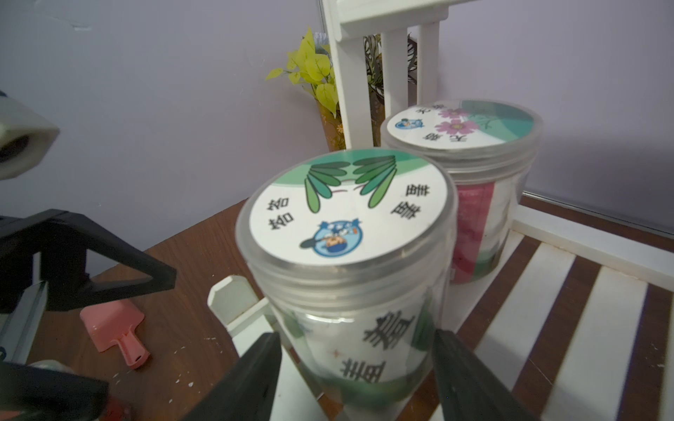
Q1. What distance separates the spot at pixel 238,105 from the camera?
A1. 0.546m.

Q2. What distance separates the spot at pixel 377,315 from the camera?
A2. 0.081m.

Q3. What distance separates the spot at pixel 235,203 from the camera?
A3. 0.617m.

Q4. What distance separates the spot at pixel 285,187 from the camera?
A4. 0.108m.

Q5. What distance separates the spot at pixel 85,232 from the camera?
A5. 0.171m.

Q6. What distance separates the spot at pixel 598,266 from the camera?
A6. 0.152m.

